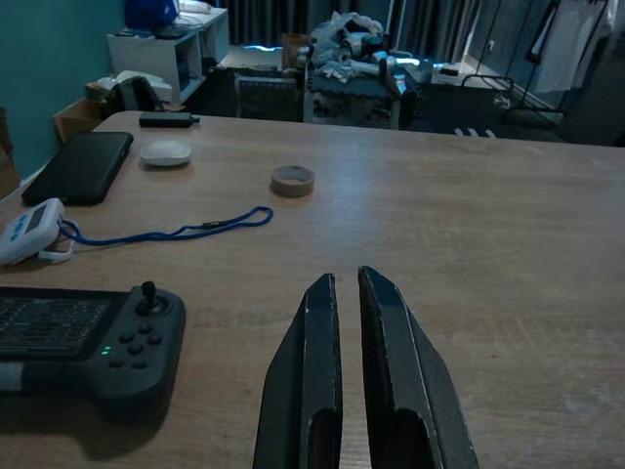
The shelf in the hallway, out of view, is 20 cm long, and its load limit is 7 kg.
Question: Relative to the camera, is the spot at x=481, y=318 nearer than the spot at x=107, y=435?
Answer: no

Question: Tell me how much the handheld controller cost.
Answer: I can't tell what the controller cost from the photo.

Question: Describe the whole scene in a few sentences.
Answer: A dim room is seen from behind a pair of dark gripper jaws pointing over a wooden tabletop. Several small items sit mostly on the left of the table, including a handheld controller, a flat black device and a white device with a cord. Behind it are a white desk, a cluttered pile of things, dark curtains and some hanging clothes.

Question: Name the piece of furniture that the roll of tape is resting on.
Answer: The roll of tape is on a wooden table.

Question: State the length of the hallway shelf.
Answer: The hallway shelf is 20 cm long.

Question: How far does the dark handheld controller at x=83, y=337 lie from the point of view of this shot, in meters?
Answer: approximately 0.240m

